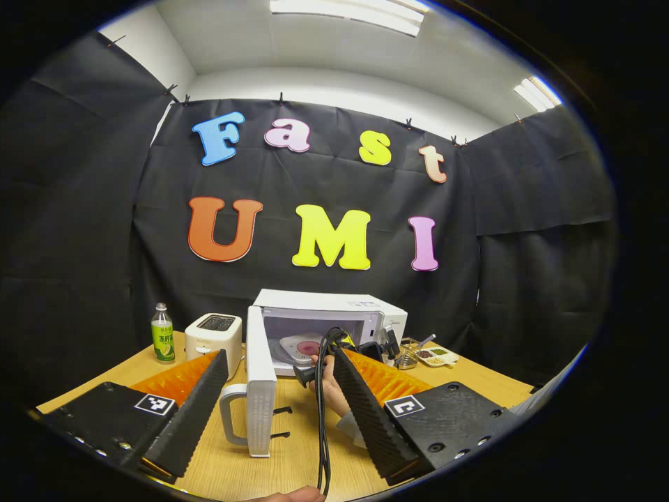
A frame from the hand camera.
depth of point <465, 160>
1246 mm
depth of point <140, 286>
675 mm
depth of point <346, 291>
962 mm
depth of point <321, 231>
953 mm
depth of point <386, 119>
1121 mm
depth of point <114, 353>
482 mm
